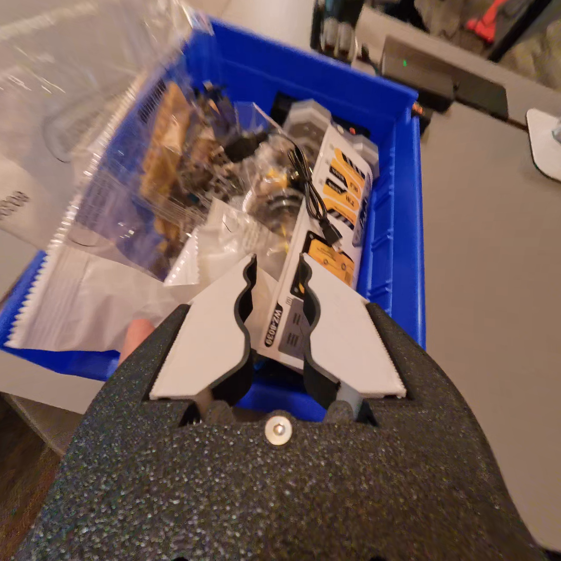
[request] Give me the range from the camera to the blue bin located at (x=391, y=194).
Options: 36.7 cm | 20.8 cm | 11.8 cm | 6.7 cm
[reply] 20.8 cm
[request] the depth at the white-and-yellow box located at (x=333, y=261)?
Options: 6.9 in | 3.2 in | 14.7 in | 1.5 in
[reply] 6.9 in
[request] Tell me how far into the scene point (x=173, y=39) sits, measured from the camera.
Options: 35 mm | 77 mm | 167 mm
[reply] 167 mm
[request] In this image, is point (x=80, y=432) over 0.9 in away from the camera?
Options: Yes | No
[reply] Yes
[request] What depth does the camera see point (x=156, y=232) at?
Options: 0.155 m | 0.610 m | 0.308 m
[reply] 0.155 m
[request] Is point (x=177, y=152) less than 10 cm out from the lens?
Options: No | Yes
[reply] No
